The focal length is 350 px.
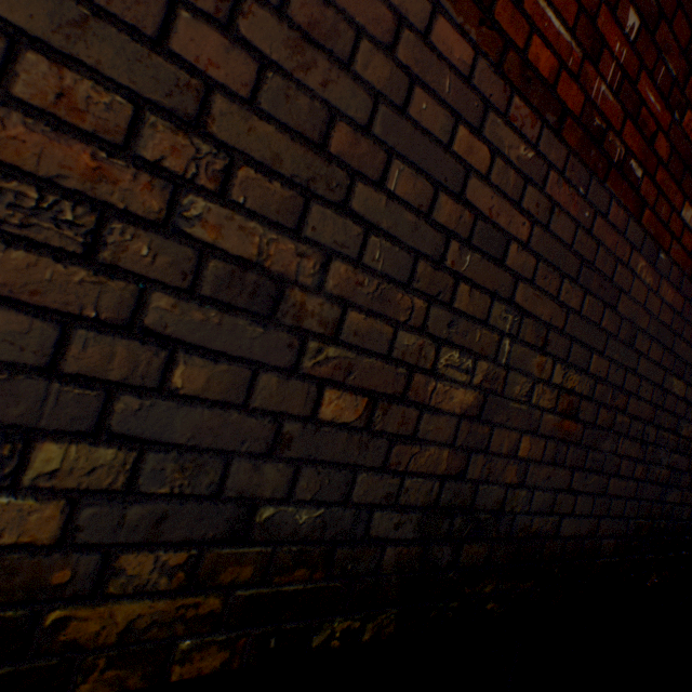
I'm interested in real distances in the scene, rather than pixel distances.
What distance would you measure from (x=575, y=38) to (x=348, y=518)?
1.55 metres

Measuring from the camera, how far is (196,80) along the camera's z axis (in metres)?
0.60

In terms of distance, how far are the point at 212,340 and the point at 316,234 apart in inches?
12.1

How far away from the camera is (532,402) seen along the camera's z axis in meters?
1.18

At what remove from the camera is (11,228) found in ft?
1.65

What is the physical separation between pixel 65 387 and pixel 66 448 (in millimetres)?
100

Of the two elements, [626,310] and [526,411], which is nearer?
[526,411]

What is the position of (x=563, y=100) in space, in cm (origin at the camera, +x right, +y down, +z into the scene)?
(68, -77, 108)

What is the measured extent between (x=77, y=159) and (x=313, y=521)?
818mm

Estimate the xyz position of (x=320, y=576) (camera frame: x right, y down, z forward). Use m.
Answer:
(-0.06, 0.55, 0.83)

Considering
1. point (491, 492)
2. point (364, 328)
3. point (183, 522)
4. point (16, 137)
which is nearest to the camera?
point (16, 137)

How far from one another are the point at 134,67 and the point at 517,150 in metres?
0.96

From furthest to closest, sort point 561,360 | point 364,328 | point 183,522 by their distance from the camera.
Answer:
point 561,360
point 364,328
point 183,522

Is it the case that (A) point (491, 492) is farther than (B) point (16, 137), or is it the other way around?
(A) point (491, 492)

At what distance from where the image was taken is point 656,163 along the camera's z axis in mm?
1402

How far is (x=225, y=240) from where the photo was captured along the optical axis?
0.65m

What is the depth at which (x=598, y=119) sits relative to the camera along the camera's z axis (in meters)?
1.18

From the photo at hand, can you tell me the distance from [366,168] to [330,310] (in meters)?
0.33

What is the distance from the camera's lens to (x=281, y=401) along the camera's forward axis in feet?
2.41

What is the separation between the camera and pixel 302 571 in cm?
80

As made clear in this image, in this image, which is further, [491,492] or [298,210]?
[491,492]

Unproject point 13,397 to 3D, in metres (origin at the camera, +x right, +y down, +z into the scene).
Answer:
(-0.50, 0.08, 0.52)

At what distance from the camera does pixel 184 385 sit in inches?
25.1
